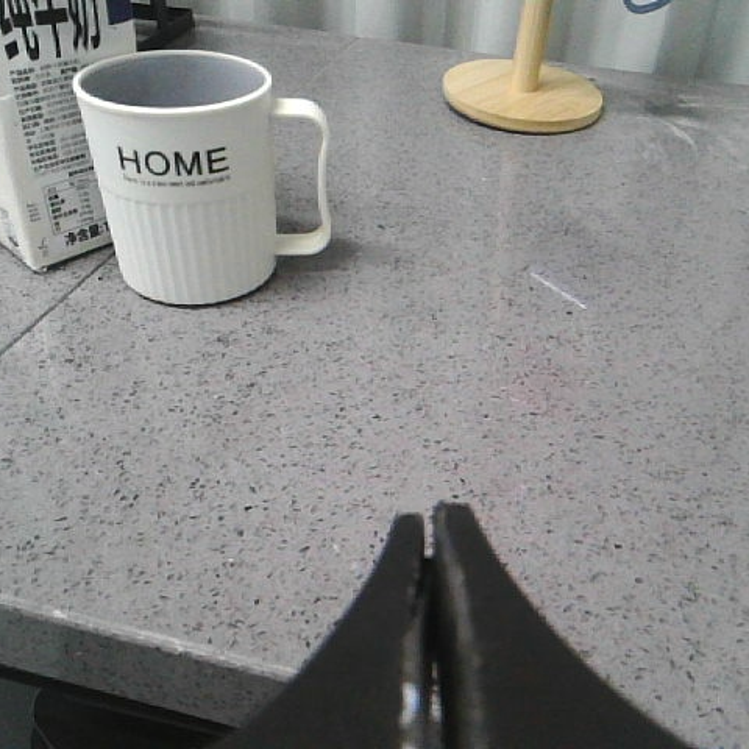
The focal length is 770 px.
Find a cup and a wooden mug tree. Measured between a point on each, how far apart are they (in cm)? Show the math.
Cup: pixel (177, 117), depth ≈ 30.6 cm
Wooden mug tree: pixel (520, 94), depth ≈ 59.7 cm
Gap in the image plane ≈ 20.5 cm
Depth gap = 59.7 − 30.6 = 29.1 cm
Total distance = √(gap in the image plane² + depth gap²) = √(20.5² + 29.1²) = 35.6 cm
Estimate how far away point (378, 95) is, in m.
0.610
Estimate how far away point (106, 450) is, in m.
0.288
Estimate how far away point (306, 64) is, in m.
0.658
